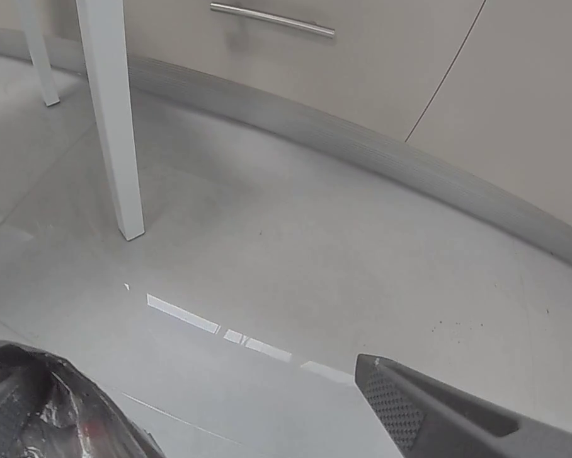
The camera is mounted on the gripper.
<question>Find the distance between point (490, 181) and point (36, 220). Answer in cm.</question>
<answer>Approximately 65.1 cm.</answer>
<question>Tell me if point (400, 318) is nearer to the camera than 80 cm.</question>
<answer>Yes.</answer>
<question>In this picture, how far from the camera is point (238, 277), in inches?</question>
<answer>Approximately 15.4 in.</answer>
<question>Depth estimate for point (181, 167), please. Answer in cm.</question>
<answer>Approximately 46.3 cm.</answer>
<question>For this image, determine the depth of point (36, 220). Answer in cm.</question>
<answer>Approximately 33.9 cm.</answer>
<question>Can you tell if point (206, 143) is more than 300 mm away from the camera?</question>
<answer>Yes.</answer>
